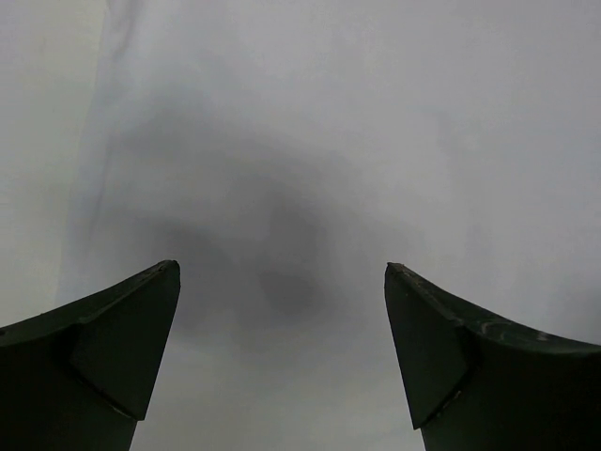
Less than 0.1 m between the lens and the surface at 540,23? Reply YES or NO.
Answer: NO
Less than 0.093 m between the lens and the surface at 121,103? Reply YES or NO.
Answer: NO
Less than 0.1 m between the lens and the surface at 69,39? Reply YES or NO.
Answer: NO
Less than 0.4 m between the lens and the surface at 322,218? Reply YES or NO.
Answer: YES
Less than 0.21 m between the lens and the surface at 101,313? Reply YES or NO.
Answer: YES
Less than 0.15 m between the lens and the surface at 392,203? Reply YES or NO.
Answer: NO
